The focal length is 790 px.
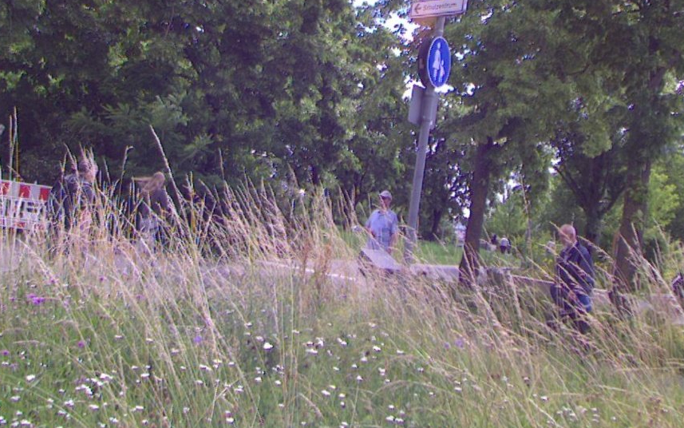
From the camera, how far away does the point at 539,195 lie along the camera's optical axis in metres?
18.0

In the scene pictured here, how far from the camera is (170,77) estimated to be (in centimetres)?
1839

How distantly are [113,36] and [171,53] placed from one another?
206 cm

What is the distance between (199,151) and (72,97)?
6.89m

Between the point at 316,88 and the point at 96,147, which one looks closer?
the point at 316,88

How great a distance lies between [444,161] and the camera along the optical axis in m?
47.8

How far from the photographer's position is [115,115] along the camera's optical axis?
59.9ft

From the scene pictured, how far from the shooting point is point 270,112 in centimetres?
1886

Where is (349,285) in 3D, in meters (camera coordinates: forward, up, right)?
(5.52, -0.48, 0.04)

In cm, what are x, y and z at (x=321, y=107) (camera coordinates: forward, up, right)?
(1989, 260, -55)

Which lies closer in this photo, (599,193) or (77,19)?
(77,19)

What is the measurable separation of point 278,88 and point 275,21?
1.43 m

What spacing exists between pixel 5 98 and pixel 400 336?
52.3 feet

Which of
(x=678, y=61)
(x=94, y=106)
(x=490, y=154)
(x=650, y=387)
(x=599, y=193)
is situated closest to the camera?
(x=650, y=387)

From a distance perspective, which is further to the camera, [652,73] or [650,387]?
[652,73]

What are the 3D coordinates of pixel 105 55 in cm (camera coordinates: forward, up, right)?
(1728, 339, -528)

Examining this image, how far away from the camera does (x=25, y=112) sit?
19.1m

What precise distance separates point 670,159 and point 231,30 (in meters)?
10.3

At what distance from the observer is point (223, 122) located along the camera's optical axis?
17.5 metres

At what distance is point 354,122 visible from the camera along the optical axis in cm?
1682

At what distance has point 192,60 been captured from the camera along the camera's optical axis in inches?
737

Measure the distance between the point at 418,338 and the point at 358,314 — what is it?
1.68 feet

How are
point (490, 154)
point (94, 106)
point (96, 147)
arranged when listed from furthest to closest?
point (96, 147) > point (94, 106) > point (490, 154)
